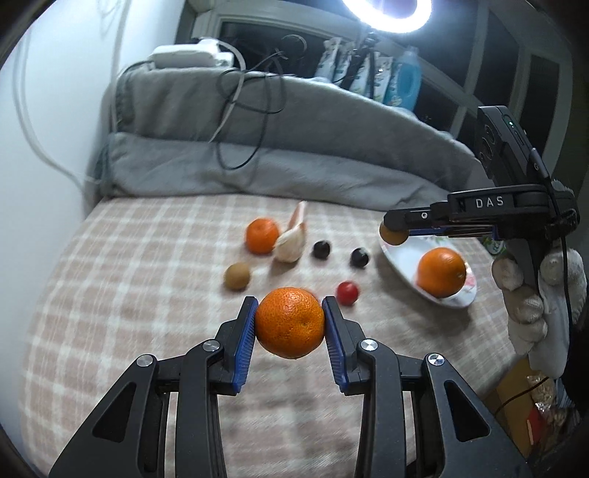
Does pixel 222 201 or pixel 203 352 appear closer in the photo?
pixel 203 352

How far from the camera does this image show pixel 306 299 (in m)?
0.105

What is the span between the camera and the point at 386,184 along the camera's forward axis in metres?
0.413

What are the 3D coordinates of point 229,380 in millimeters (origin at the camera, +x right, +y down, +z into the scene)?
(-20, 46, 65)

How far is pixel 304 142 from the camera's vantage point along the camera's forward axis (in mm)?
371

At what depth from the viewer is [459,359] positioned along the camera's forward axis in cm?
18.5

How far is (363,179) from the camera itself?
1.300ft

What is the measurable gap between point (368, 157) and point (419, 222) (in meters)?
0.295

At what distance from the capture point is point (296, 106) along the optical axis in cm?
32.5

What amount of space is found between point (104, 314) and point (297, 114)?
383 millimetres

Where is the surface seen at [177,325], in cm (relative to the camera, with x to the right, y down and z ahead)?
(-9.6, 6.9, 16.7)

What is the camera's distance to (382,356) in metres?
0.069

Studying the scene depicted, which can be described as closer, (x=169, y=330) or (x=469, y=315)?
(x=169, y=330)

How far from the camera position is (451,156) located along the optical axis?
41.7 centimetres

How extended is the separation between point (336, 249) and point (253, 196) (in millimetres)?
159

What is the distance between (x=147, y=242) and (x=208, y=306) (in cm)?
11.9

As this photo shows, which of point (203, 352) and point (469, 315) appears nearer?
point (203, 352)

